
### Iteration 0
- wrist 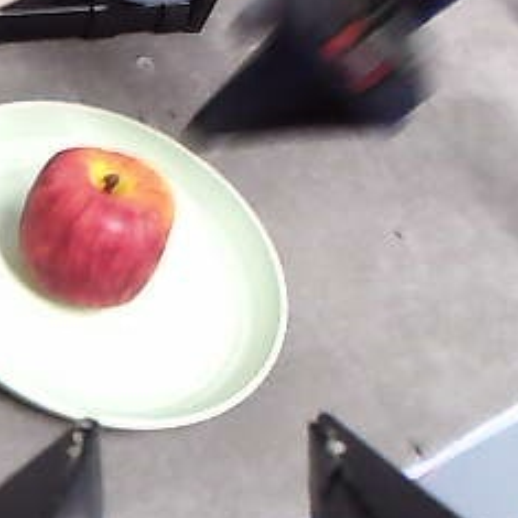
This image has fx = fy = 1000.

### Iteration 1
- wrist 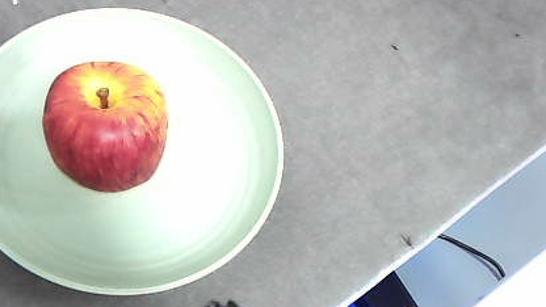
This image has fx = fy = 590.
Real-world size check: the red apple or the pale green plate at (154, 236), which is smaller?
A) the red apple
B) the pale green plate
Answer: A
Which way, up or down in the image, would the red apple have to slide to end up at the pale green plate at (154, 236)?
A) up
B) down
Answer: B
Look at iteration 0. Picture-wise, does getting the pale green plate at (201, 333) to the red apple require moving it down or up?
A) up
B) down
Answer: A
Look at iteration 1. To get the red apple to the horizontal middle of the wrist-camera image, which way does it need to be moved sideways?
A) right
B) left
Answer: A
